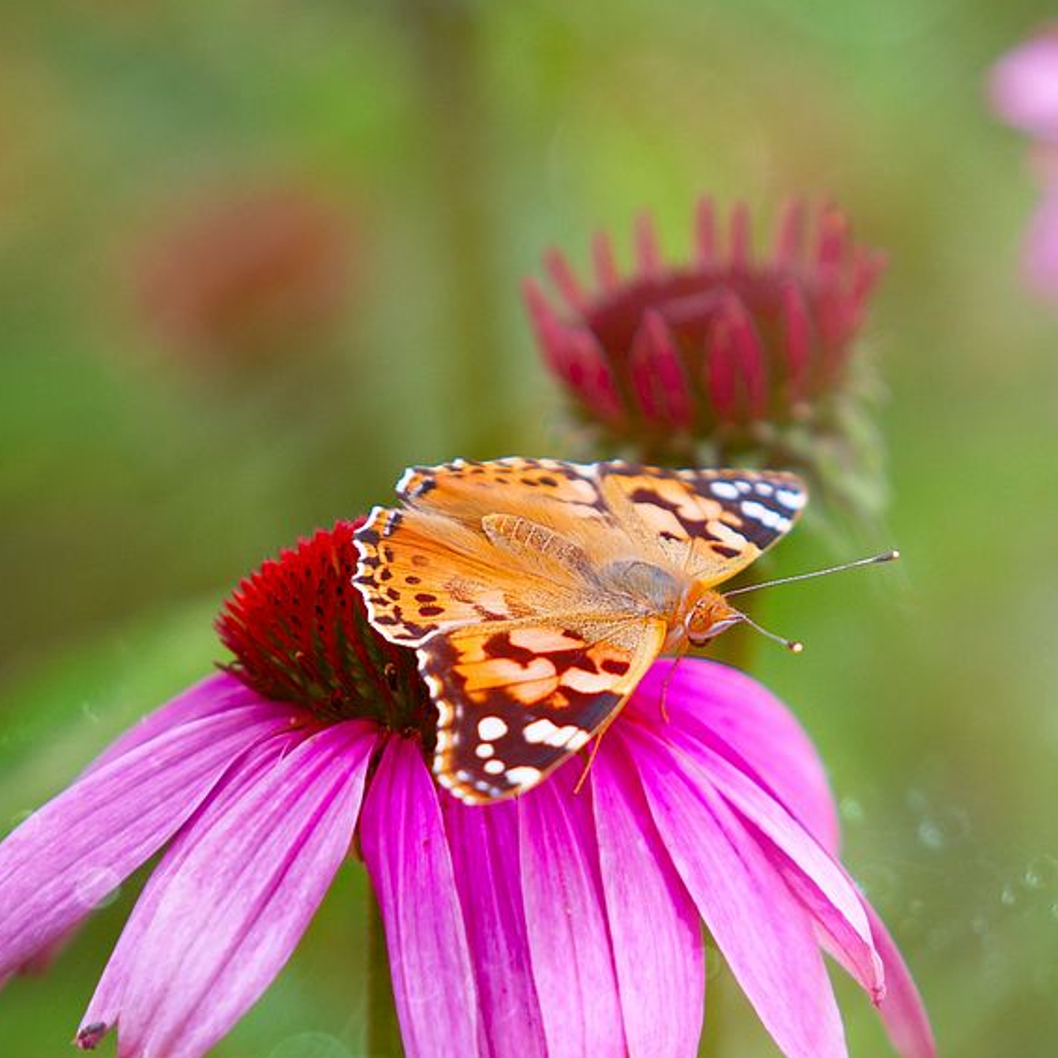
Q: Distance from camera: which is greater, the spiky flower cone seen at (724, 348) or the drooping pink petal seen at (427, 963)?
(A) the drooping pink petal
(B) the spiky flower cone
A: B
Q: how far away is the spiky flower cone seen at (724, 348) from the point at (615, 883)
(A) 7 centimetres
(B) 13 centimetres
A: A
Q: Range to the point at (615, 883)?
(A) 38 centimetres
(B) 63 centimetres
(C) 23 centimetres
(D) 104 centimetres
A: C
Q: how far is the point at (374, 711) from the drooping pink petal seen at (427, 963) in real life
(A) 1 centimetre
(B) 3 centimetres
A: B
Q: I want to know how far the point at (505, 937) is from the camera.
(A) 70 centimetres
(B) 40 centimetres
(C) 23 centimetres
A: C
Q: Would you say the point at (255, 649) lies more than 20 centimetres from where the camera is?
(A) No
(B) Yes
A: B
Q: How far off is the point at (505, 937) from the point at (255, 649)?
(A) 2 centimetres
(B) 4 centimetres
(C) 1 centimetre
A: B
